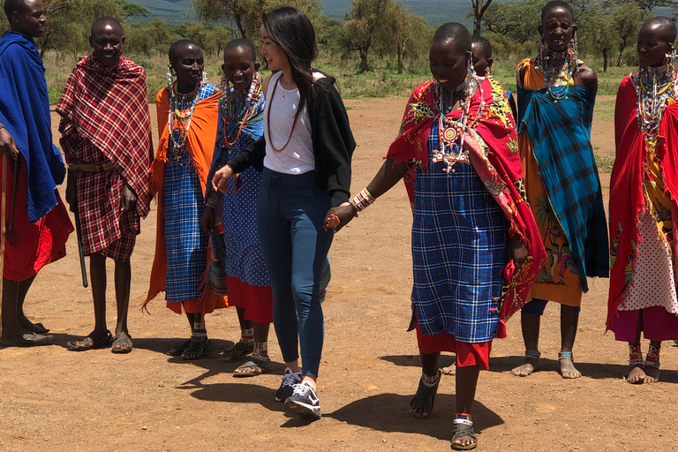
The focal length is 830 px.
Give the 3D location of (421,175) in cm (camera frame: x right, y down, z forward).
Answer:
(40, -25, 406)

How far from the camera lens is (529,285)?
408 centimetres

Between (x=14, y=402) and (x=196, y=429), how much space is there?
3.88 ft

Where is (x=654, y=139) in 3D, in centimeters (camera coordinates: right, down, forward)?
(190, -52, 500)

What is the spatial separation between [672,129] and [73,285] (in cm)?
532

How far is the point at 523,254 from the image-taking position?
3938 mm

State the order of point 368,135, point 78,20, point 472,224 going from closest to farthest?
1. point 472,224
2. point 368,135
3. point 78,20

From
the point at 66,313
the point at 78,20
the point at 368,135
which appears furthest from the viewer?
the point at 78,20

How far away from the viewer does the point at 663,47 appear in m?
4.95

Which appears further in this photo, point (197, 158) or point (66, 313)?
point (66, 313)

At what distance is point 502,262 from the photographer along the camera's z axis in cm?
401

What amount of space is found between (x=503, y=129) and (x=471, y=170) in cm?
26

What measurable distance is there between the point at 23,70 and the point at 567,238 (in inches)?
149

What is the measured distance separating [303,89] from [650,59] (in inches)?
86.0

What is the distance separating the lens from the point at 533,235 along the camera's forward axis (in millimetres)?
3963

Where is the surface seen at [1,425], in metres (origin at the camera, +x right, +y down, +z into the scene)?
(-1.77, 1.05, 4.34)

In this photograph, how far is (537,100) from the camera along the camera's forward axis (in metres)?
5.12

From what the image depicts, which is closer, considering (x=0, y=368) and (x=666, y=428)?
(x=666, y=428)

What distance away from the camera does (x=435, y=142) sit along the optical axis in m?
3.97

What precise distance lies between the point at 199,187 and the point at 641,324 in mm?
2979

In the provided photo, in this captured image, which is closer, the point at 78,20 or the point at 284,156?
the point at 284,156

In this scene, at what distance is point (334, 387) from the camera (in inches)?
197

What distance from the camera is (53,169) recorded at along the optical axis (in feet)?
19.7
